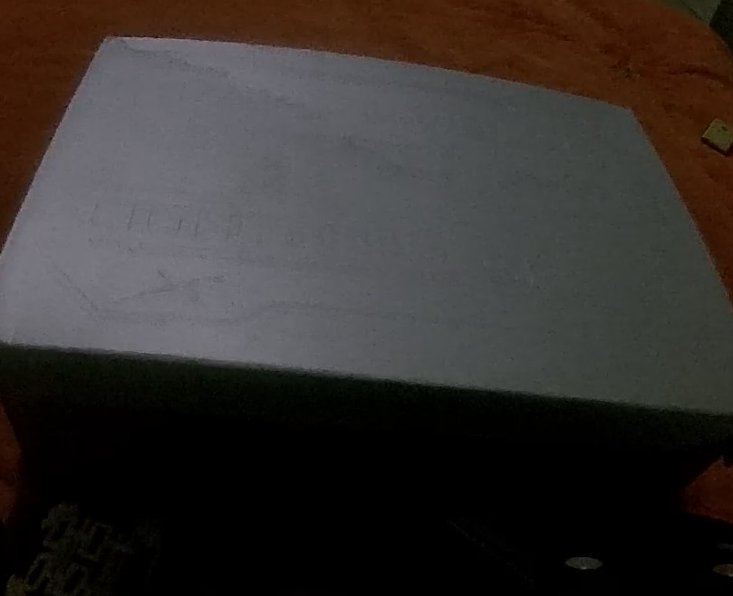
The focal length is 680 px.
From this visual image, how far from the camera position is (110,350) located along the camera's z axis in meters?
0.201

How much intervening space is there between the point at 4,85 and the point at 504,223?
49.8cm

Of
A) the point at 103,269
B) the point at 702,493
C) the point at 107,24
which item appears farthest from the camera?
the point at 107,24

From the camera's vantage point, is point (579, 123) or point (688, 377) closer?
point (688, 377)

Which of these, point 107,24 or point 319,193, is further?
point 107,24

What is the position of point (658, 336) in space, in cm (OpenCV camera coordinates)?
(11.6, 1.2, 25.3)

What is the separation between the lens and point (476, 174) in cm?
29.5

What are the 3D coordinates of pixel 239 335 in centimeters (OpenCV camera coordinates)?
(-4.0, 1.2, 21.4)

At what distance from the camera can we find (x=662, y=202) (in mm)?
314

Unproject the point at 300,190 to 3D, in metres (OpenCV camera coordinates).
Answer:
(-0.025, -0.042, 0.267)

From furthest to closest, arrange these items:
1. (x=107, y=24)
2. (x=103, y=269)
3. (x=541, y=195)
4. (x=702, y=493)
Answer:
(x=107, y=24) > (x=702, y=493) > (x=541, y=195) > (x=103, y=269)

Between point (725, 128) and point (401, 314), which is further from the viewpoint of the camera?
point (725, 128)

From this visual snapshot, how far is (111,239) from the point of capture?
233 millimetres

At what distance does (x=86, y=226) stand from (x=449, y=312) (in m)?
0.135

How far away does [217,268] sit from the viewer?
23.2cm

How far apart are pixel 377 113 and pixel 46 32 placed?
0.493m

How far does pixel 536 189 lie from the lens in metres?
0.297

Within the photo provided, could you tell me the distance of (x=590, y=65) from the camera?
0.767m

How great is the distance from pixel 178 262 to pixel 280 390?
0.060 metres

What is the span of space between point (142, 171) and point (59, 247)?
0.167ft

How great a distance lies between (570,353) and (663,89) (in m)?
0.683

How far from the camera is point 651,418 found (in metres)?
0.230

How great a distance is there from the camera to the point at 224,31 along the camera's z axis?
66.0cm
